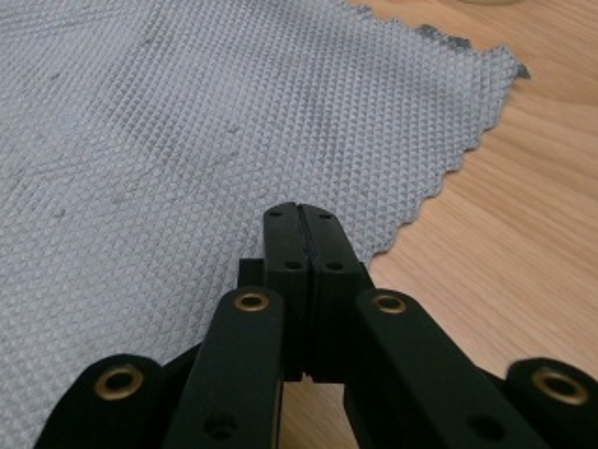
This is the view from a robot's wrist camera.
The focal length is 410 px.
The straight-line distance between the surface at (583, 266) and the cloth located at (99, 159) is 14.3 cm.
The straight-line distance between the surface at (427, 305) and the surface at (484, 221) is 3.5 cm.
The straight-line distance between the surface at (70, 311) and the surface at (400, 232) is 8.7 cm.
The straight-line distance between the surface at (169, 223) and the surface at (298, 354) is 4.8 cm.
The depth of the surface at (298, 354) is 7.9 cm.
The depth of the cloth located at (99, 159) is 11.4 cm.
Between the surface at (169, 223) and the surface at (583, 266), the more distant from the lens is the surface at (583, 266).
Checking the surface at (484, 221) against the surface at (70, 311), the one with less depth is the surface at (70, 311).
